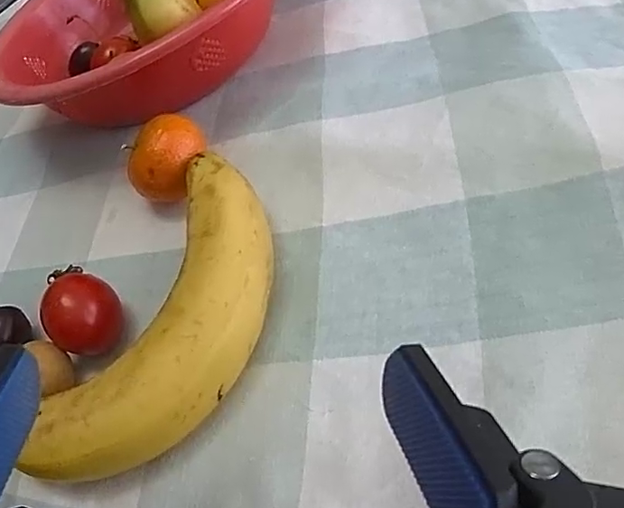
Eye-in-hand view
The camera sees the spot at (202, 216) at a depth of 7 inches.
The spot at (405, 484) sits 6 inches from the camera.
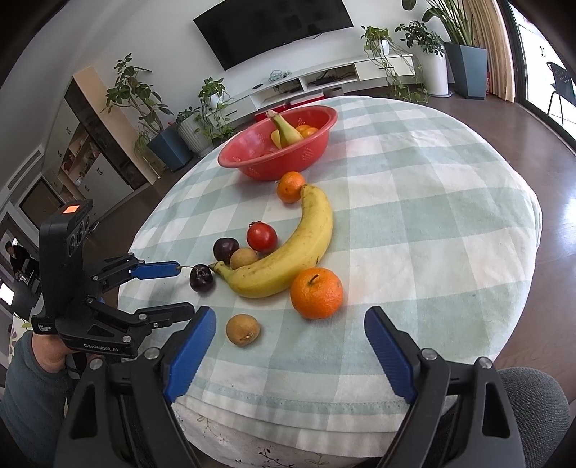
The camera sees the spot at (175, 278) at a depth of 10 inches.
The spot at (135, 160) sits 93 inches from the camera.
